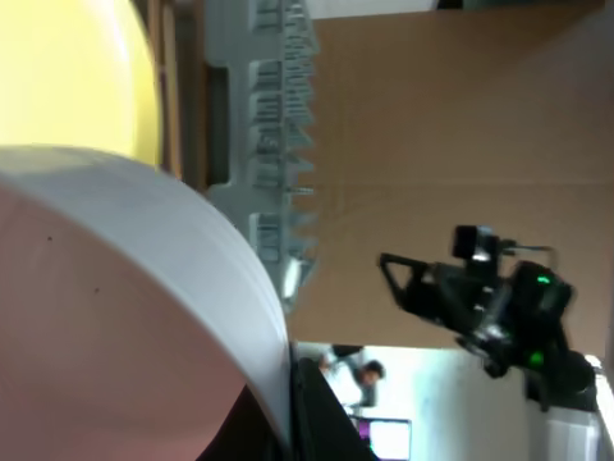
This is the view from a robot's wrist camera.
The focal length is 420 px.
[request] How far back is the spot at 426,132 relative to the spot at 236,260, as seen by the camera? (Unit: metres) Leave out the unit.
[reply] 0.918
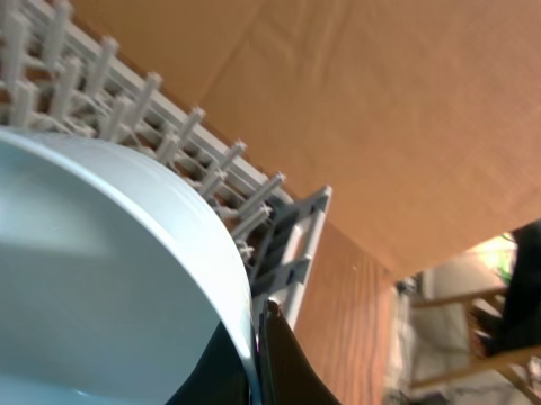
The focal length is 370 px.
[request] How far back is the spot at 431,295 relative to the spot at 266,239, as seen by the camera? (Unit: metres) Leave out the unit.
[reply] 1.777
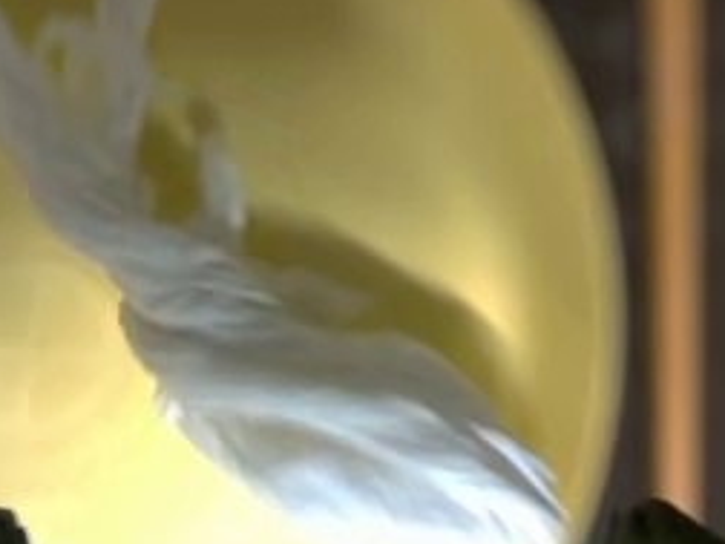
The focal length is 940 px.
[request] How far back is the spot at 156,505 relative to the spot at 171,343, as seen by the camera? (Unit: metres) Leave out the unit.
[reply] 0.024
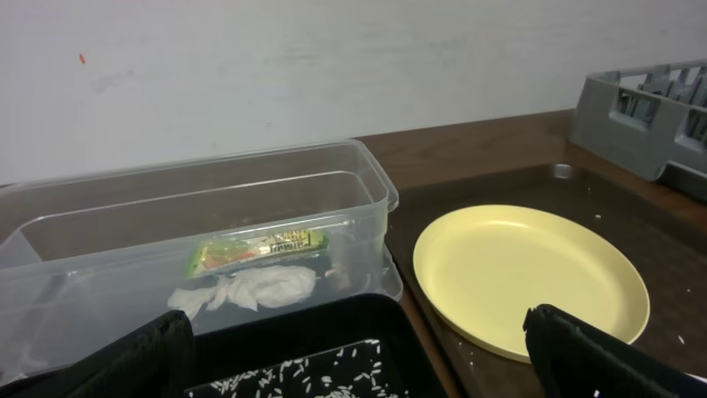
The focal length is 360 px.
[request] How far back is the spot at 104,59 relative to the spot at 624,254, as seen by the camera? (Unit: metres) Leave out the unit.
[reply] 0.143
